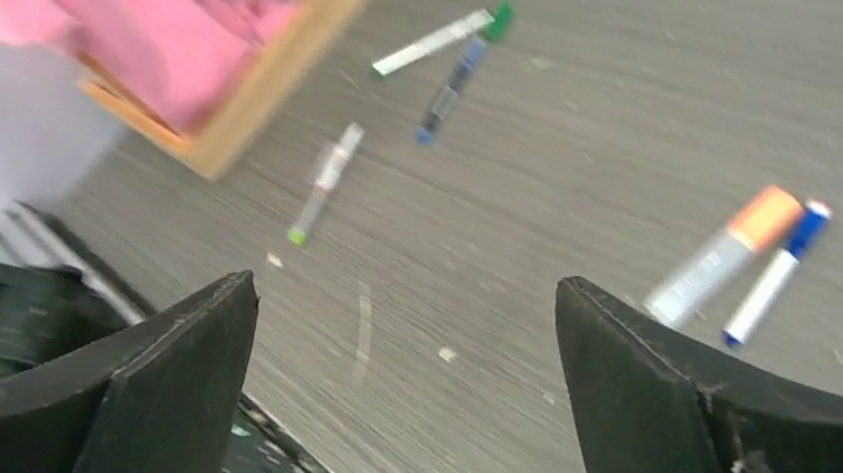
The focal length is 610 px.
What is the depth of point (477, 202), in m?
0.50
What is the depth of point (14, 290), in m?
0.44
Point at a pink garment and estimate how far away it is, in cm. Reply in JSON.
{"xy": [149, 25], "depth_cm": 51.9}
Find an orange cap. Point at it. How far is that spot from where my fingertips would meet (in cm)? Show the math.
Where the fingertips would meet: at (403, 287), depth ~ 14.9 cm
Orange cap: at (773, 208), depth ~ 39.2 cm
Forward = object depth - fingertip depth = 39.2 - 14.9 = 24.3 cm
Right of the fingertips ~ 23.6 cm
Down from the fingertips ~ -2.2 cm
Total distance = sqrt(forward**2 + right**2 + down**2) = sqrt(24.3**2 + 23.6**2 + (-2.2)**2) = 33.9 cm
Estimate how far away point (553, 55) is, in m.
0.54
